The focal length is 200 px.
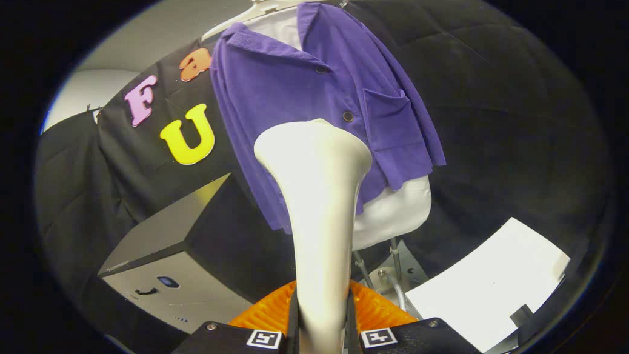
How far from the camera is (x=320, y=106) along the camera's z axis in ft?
1.06

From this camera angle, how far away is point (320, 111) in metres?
0.33

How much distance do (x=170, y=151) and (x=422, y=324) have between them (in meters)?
1.10

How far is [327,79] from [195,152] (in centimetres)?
79.7

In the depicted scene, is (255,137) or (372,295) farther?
(255,137)

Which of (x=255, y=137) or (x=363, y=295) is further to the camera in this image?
(x=255, y=137)

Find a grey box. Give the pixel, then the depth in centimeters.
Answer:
(169,256), 22.2 centimeters

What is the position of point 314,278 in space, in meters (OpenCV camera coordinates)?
(0.000, 0.066, 0.100)

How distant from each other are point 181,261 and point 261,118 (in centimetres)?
30.4

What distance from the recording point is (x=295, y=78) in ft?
1.01

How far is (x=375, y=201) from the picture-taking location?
0.36 metres

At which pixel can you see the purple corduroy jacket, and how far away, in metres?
[314, 105], 0.325 metres

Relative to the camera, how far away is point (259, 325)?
0.07 meters

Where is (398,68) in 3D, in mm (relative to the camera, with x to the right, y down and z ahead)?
(150, -234, 291)

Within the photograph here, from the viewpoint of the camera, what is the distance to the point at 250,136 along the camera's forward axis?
1.136ft

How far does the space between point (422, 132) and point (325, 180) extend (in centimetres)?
30.6

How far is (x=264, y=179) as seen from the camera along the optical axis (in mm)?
371

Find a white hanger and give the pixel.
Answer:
(272,5)

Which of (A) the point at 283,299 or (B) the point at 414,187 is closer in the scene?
(A) the point at 283,299

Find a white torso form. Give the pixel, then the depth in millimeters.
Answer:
[396, 211], 371 millimeters

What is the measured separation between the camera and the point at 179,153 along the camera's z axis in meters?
0.81

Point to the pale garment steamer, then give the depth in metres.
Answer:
(317, 227), 0.112 metres
